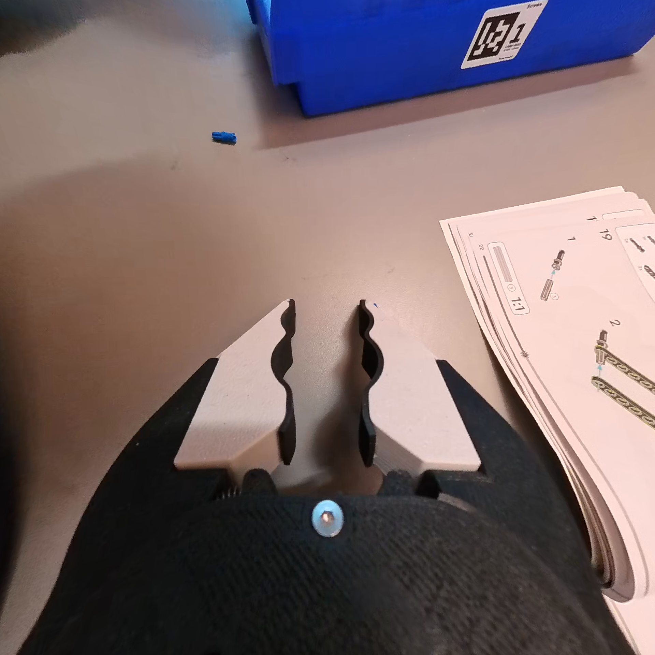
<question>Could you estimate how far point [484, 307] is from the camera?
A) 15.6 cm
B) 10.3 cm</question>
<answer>A)</answer>
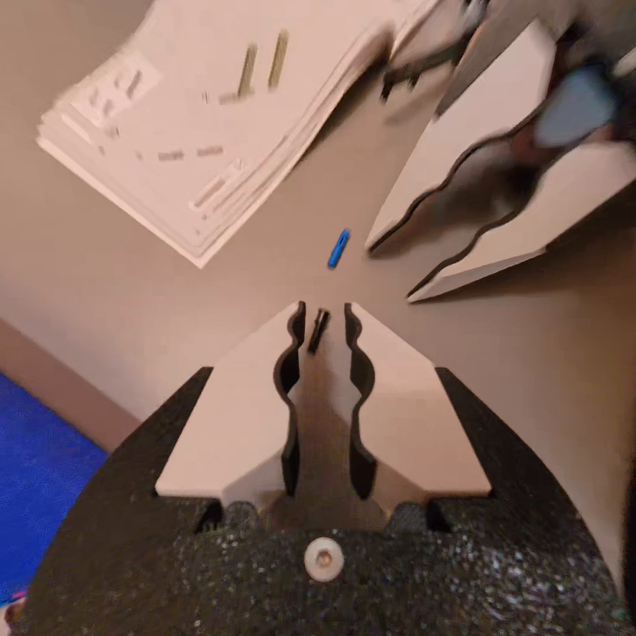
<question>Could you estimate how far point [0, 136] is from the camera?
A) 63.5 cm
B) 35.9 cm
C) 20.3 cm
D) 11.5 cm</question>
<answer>C)</answer>
